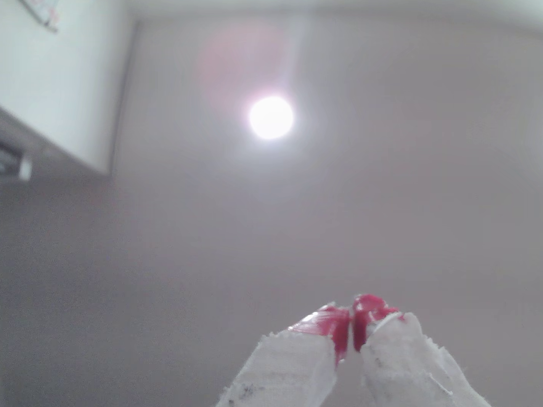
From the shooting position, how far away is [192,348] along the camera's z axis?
1.17m

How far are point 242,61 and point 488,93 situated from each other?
2.277 ft

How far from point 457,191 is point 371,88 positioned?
35.6 centimetres

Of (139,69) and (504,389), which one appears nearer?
(504,389)

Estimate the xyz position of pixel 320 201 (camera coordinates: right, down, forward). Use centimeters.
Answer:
(12.3, -0.6, 118.1)

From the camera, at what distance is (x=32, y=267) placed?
126.6 centimetres

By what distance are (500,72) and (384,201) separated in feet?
1.70

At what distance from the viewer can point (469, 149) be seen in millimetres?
1147

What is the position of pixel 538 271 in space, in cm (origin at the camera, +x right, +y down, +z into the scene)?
(70.5, 18.2, 107.2)

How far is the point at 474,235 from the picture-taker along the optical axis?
111.3cm

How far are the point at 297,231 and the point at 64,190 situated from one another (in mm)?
712

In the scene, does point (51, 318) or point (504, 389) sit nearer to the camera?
point (504, 389)

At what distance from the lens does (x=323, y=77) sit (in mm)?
1227

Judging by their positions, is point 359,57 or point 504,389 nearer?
point 504,389

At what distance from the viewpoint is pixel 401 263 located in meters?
1.13

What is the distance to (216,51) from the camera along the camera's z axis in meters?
1.28

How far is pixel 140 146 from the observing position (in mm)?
1268

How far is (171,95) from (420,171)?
2.331 feet

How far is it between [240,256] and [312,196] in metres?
0.24

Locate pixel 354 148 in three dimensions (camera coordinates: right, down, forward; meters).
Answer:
(0.210, -0.141, 1.188)

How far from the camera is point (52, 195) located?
4.232 ft
